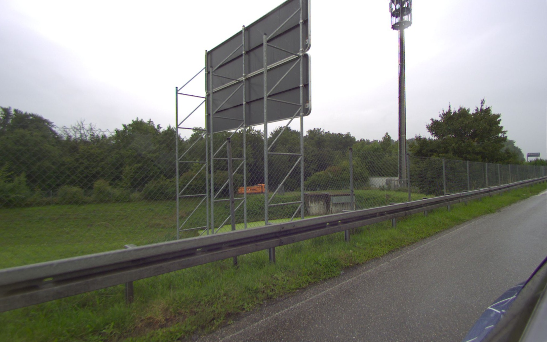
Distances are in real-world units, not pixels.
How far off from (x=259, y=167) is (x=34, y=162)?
4823cm

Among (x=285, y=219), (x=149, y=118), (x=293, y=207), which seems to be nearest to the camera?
(x=285, y=219)

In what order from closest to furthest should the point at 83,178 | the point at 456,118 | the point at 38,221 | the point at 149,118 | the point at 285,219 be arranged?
the point at 456,118, the point at 38,221, the point at 285,219, the point at 83,178, the point at 149,118

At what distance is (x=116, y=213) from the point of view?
114 feet

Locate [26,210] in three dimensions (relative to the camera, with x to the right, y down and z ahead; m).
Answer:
(-26.45, 4.47, 30.69)

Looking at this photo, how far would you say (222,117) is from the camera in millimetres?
8617

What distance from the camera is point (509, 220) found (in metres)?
8.03

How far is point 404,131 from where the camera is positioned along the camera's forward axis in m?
64.9

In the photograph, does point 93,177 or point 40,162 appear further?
point 93,177

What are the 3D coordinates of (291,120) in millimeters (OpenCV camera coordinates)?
(446, -912, 5716)

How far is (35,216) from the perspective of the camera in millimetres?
30239

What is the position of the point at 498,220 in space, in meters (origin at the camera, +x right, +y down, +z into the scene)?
(6.57, 1.46, 8.13)

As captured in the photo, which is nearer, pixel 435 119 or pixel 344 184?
pixel 435 119

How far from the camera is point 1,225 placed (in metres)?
27.9

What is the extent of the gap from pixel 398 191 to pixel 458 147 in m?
32.0

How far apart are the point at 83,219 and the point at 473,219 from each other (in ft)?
120

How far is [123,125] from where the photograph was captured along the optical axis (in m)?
54.9

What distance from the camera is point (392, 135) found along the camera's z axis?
7708 centimetres

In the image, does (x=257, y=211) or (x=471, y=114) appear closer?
(x=471, y=114)

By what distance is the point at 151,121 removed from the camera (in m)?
69.9

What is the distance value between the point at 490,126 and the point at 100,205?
136 ft

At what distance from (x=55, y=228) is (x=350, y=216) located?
38.8m

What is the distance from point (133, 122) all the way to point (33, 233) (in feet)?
106
